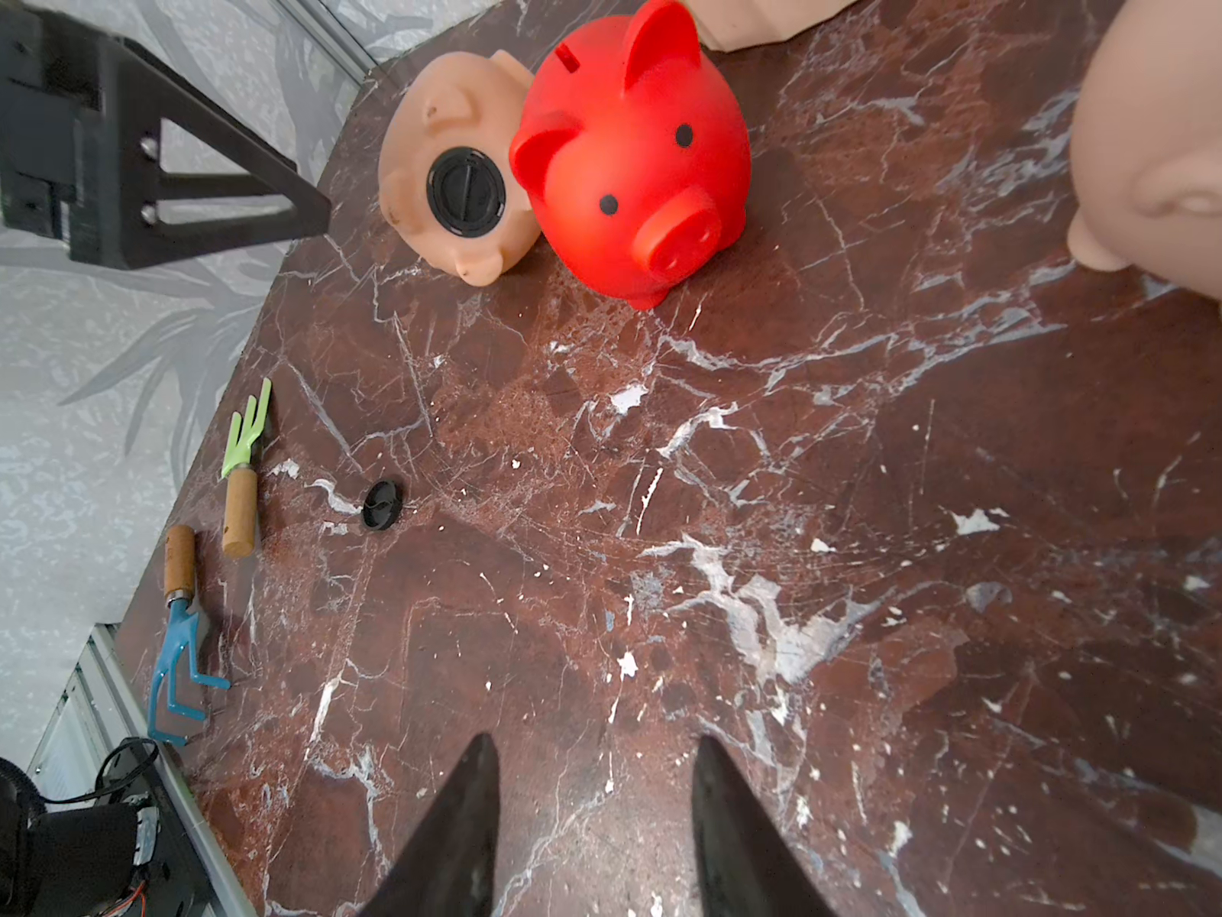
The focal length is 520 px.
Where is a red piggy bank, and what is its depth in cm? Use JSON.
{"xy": [629, 150], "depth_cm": 20.0}
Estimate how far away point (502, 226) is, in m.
0.308
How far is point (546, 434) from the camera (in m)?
0.301
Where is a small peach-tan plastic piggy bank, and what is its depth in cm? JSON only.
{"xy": [450, 196], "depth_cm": 29.7}
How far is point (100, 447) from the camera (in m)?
0.573
